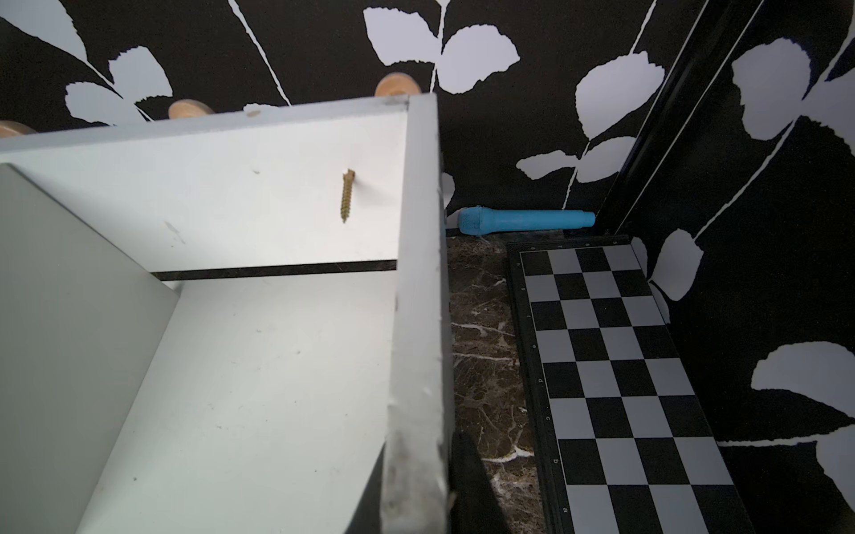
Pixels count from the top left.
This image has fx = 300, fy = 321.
Compute the distance between the fingertips and the checkered board at (633, 471). Around 33.0 cm
What forward distance along the tool axis separates the fingertips from the blue tube at (479, 219)? Around 42.3 cm
Which way should the end effector shift to line up with the blue tube at (479, 219), left or right? Right
how far should the hand go to the side and up or down to be in front of the screw at (348, 176) Left 3.9 cm / up 6.4 cm
From this vantage point, how far off is the screw at (348, 176)? Around 13.4 cm
